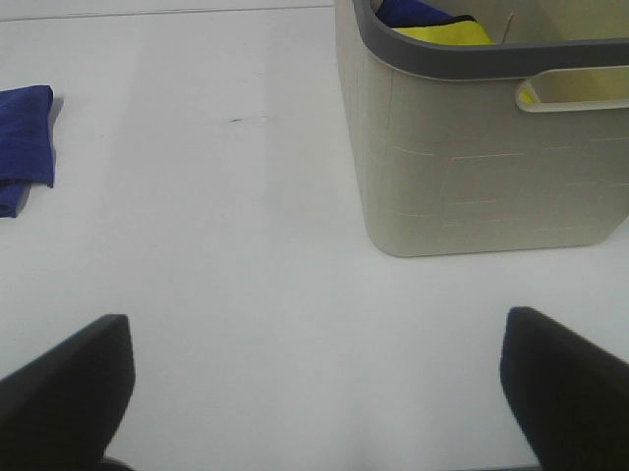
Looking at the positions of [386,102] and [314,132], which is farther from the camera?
[314,132]

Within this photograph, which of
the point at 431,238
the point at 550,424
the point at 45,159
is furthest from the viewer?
the point at 45,159

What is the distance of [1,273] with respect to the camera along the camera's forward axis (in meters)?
0.427

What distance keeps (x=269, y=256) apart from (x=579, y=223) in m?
0.258

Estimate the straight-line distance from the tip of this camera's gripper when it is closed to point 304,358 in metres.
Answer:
0.267

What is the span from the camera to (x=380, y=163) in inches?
14.00

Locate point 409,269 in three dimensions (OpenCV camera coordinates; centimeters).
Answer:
(8.2, 4.4, 42.5)

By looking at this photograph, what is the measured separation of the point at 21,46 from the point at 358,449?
639mm

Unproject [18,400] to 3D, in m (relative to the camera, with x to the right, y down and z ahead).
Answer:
(-0.047, 0.029, 0.079)

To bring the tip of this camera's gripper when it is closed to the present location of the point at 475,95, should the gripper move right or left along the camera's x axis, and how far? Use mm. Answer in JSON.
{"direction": "right", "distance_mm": 90}

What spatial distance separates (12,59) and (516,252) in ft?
2.082

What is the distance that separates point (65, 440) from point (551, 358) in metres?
0.094

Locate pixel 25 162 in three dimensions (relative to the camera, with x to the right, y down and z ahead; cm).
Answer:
(-28.6, -5.6, 49.1)

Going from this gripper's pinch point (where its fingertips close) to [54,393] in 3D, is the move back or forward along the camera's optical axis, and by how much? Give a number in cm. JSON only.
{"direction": "back", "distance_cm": 3.4}

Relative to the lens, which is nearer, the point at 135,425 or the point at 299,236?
the point at 135,425

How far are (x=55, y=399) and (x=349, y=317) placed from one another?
12.68 inches

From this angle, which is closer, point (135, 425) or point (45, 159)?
point (135, 425)

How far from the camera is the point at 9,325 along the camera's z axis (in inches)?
15.61

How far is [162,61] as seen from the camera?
2.034 feet

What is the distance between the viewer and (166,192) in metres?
0.484

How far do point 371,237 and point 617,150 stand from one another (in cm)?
19.6

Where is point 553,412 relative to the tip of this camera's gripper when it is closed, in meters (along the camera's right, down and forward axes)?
(0.048, 0.008, -0.021)

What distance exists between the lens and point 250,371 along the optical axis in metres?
0.370

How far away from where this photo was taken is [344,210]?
1.534 ft

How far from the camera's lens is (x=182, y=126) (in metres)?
0.545

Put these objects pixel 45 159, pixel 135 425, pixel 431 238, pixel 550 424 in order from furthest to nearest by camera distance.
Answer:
pixel 45 159
pixel 431 238
pixel 135 425
pixel 550 424

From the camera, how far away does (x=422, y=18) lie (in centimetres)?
53.4
